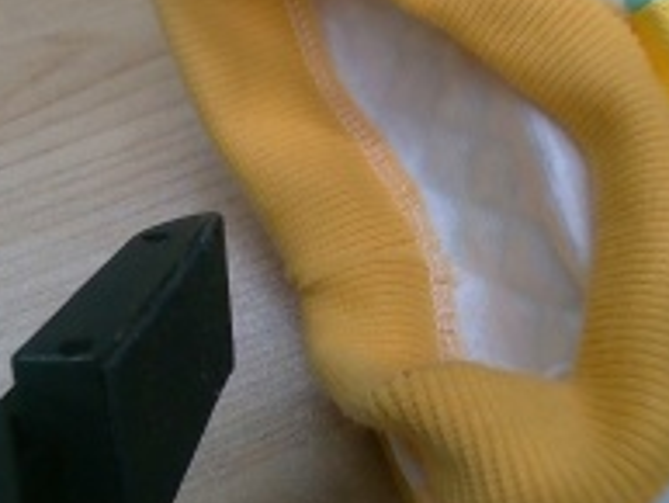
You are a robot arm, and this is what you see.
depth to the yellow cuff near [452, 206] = 11.6 cm.
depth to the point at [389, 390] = 9.0 cm.
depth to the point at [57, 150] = 14.6 cm.
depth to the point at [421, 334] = 10.3 cm.
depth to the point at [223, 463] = 12.3 cm.
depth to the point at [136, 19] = 15.8 cm.
